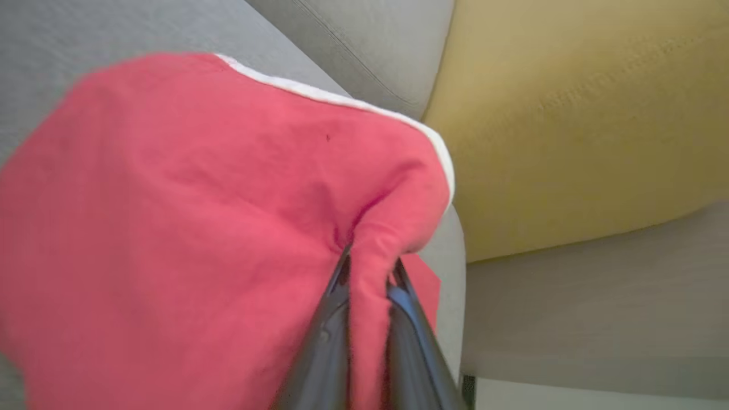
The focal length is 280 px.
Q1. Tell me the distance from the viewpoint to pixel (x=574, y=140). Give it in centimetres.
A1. 33.6

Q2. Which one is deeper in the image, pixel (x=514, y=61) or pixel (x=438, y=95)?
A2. pixel (x=438, y=95)

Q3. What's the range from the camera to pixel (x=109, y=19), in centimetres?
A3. 16.7

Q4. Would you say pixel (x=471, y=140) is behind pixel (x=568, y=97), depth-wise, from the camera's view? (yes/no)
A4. Yes

